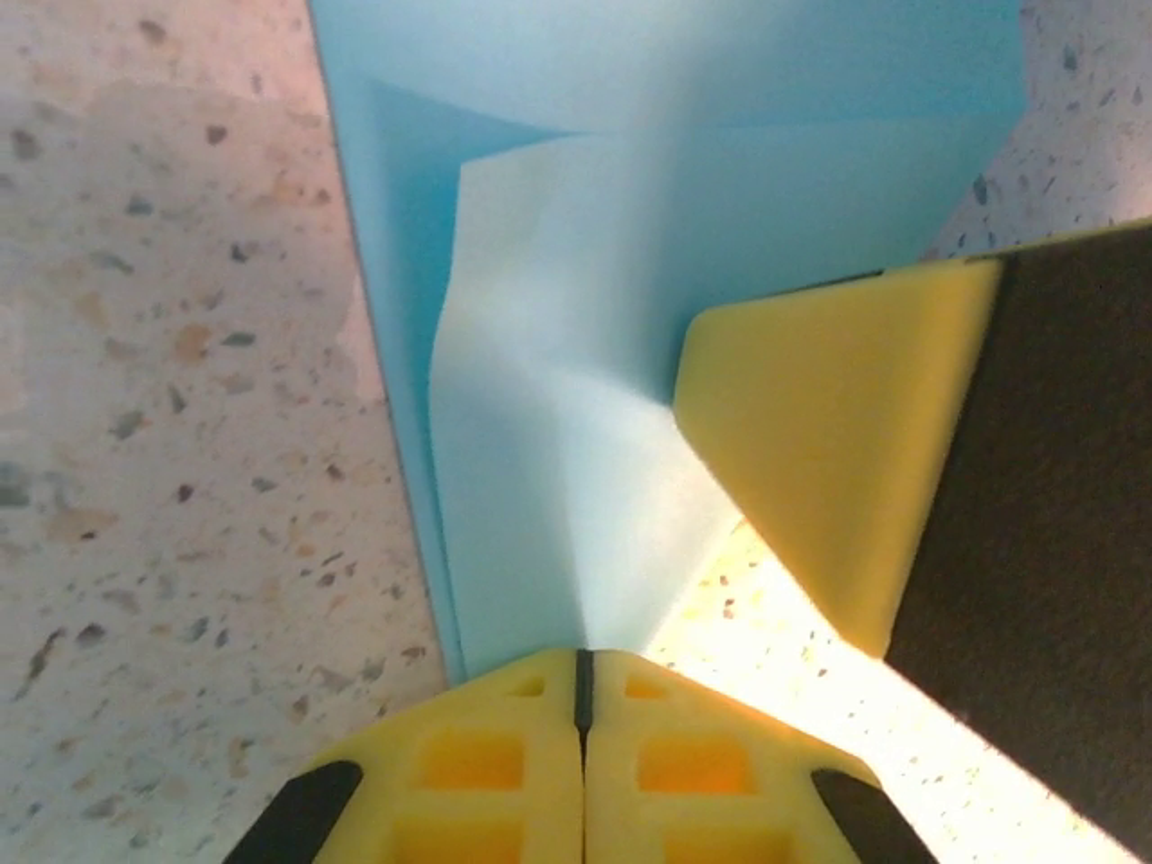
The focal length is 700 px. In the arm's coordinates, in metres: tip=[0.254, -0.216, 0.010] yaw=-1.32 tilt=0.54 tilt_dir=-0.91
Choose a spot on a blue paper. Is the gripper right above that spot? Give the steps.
Blue paper: at (578, 175)
Spot straight below the gripper: (576, 678)
Gap right in the image ≈ 0.000 m
Gap up in the image ≈ 0.064 m
Image right, in the arm's axes = (cos(yaw), sin(yaw)) = (cos(-1.32), sin(-1.32)) = (0.248, -0.969)
Image up, in the arm's axes = (-sin(yaw), cos(yaw)) = (0.969, 0.248)
Move = gap right × image right + gap up × image up = 0.000 × (0.248, -0.969) + 0.064 × (0.969, 0.248) = (0.062, 0.016) m
New position = tip + move = (0.254, -0.216) + (0.062, 0.016) = (0.316, -0.200) m
Distance to move = √(0.062² + 0.016²) = 0.064 m
Lined up (within 0.02 m)? 0.064 ≥ 0.02, so no
